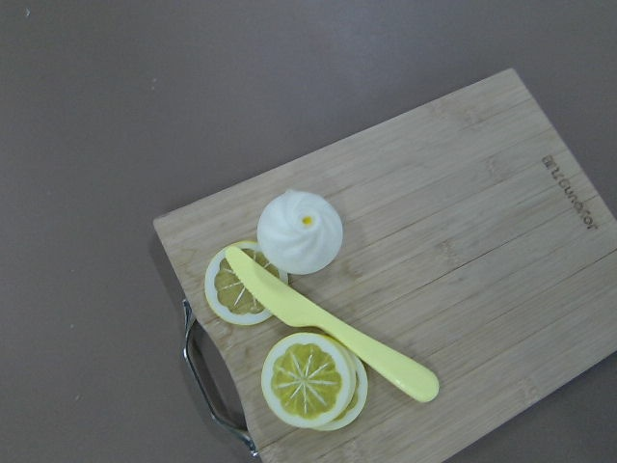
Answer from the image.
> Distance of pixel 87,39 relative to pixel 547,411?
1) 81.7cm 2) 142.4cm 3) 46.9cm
3
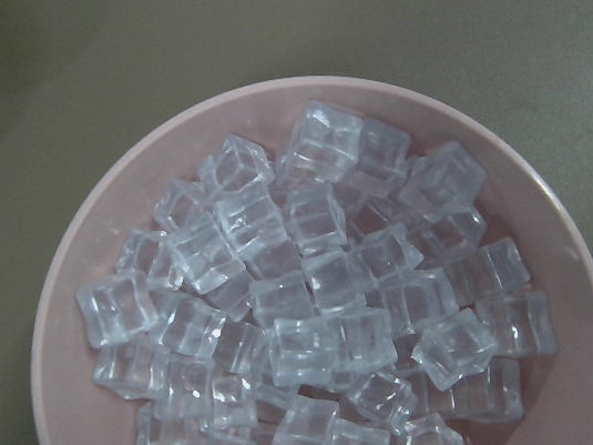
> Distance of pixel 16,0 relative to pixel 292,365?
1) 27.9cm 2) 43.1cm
1
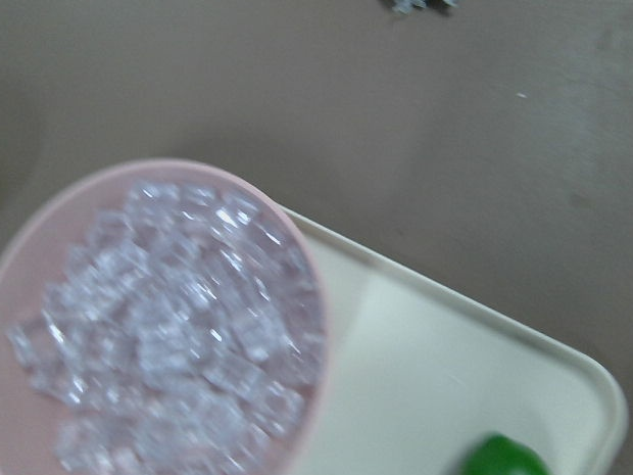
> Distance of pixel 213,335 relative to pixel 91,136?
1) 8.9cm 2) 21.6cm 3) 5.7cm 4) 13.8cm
2
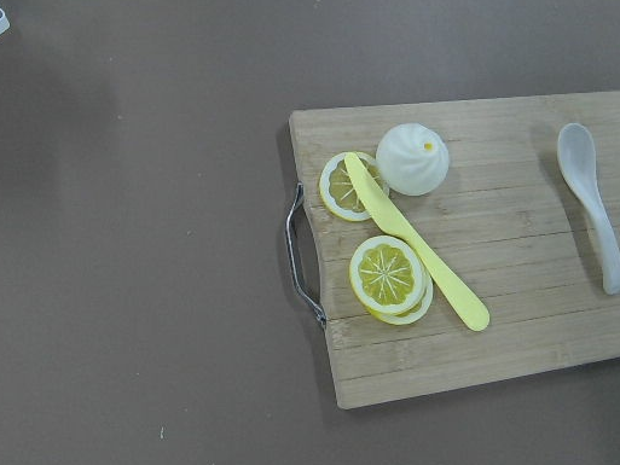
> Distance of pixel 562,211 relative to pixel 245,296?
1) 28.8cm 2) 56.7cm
1
